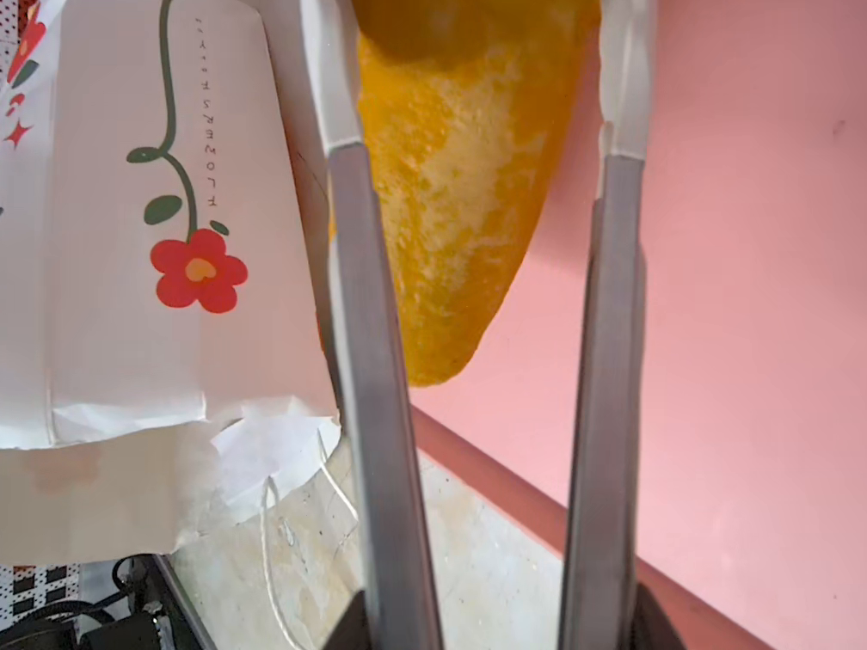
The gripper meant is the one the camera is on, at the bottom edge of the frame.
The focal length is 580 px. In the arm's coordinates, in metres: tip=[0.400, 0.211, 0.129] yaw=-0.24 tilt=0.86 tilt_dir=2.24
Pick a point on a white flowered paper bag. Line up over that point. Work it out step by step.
White flowered paper bag: at (127, 383)
Where the gripper would land: (726, 474)
Gap right in the picture ≈ -0.192 m
Gap up in the picture ≈ 0.021 m
Picture right, in the arm's axes = (cos(yaw), sin(yaw)) = (cos(-0.24), sin(-0.24)) = (0.971, -0.238)
Picture up, in the arm's axes = (-sin(yaw), cos(yaw)) = (0.238, 0.971)
Move = gap right × picture right + gap up × picture up = -0.192 × (0.971, -0.238) + 0.021 × (0.238, 0.971) = (-0.181, 0.066) m
Goal = tip + move = (0.400, 0.211) + (-0.181, 0.066) = (0.219, 0.277) m
Length of the move = √((-0.181)² + 0.066²) = 0.193 m
Lined up already (within 0.02 m)? 0.193 ≥ 0.02, so no
